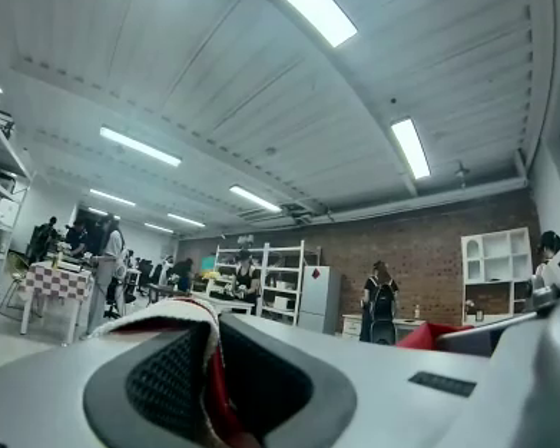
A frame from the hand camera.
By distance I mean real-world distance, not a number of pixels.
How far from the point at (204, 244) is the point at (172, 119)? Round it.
Roughly 398 centimeters.
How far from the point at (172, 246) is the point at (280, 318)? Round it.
Roughly 339 centimeters.
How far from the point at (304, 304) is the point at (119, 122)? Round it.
Roughly 433 centimeters.
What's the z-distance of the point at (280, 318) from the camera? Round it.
Roughly 454 centimeters.
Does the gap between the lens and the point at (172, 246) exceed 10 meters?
Nope.
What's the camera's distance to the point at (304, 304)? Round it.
Roughly 399 centimeters.
